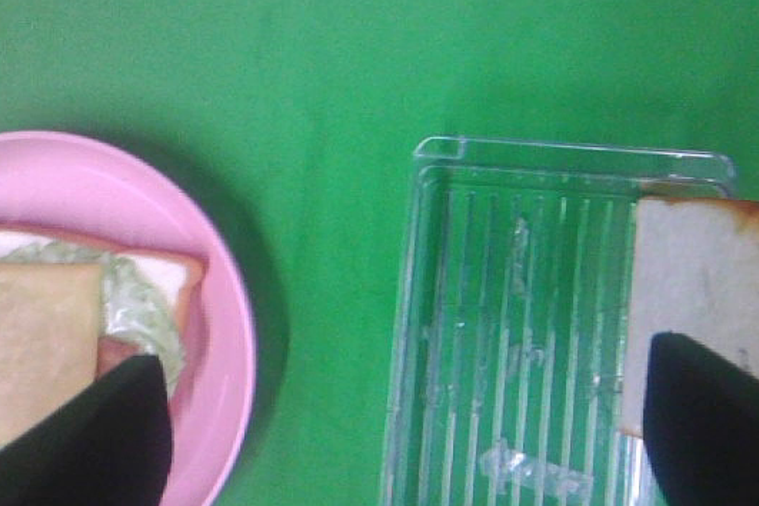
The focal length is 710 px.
(1) The pink plate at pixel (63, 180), left or right of the fingertips, and how much? Give it in centimetres. Tell me briefly.
Solution: It comes to 16 cm left.
(2) The bread slice at pixel (741, 276), relative to the gripper: left side or right side? Tell me briefly.
Solution: Should be right.
(3) how much further does the gripper need to advance to be level with the pink plate
Give it in centimetres. Tell me briefly.
Solution: 23 cm forward.
